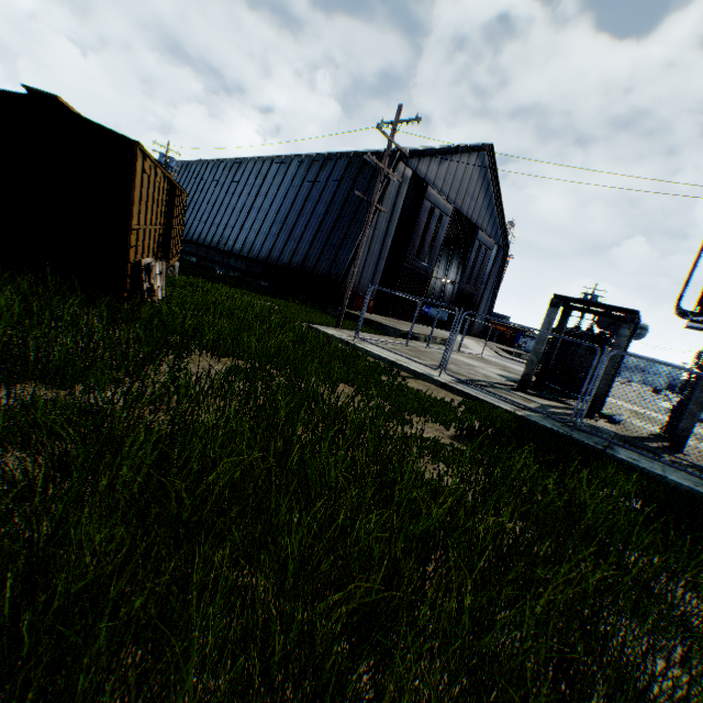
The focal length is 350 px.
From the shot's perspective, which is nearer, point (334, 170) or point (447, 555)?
point (447, 555)

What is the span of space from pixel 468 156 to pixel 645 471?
29.4 m

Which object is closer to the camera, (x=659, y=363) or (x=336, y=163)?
(x=659, y=363)

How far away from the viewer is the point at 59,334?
5098 mm

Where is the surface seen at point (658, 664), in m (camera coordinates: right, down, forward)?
(2.25, 2.29, 2.57)

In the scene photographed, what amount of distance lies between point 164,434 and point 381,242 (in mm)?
24205

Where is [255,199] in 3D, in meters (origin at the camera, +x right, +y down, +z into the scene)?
(-8.78, -13.90, 32.12)

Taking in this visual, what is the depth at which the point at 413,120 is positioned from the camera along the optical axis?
46.6ft

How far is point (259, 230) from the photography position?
99.5 ft

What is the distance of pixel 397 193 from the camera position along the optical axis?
81.1 feet

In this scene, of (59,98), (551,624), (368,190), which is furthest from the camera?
(368,190)

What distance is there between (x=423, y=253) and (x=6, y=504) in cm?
2966

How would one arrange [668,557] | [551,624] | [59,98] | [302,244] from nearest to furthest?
1. [551,624]
2. [668,557]
3. [59,98]
4. [302,244]

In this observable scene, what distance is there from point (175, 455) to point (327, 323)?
1404 centimetres

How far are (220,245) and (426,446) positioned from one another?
33419 mm

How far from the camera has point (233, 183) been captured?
117 ft

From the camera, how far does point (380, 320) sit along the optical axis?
2219 centimetres

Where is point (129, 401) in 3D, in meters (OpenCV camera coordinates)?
(-2.43, 0.55, 3.84)

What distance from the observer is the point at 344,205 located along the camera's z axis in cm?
2483

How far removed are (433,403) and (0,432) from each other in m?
6.48

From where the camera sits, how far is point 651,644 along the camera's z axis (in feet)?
7.25

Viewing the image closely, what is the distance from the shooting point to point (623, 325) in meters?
11.0

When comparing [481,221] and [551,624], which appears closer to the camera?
[551,624]
